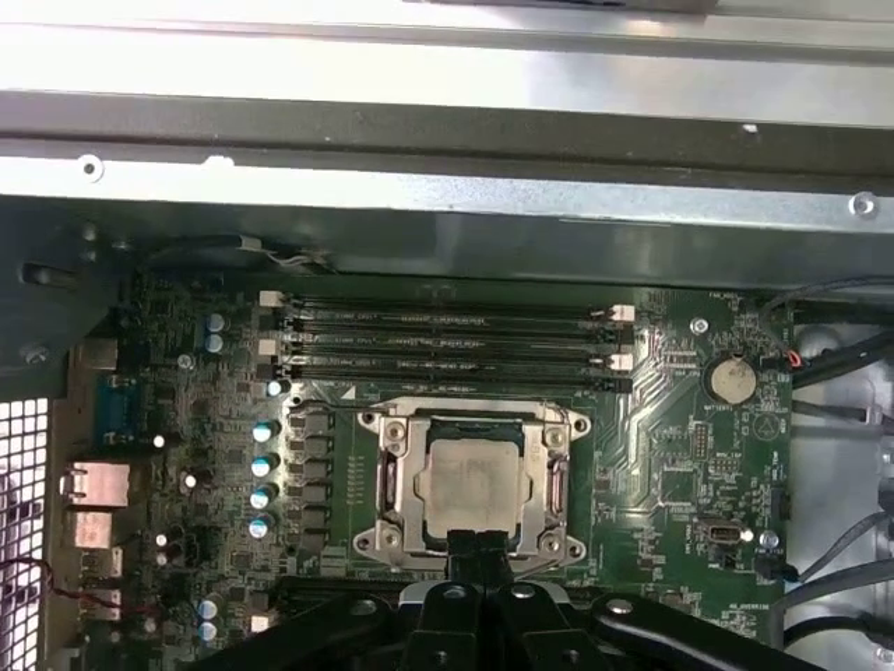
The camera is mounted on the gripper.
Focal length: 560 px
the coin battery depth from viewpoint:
0.24 metres
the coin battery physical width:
0.02 metres
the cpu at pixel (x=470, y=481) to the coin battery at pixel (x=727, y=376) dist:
0.12 metres
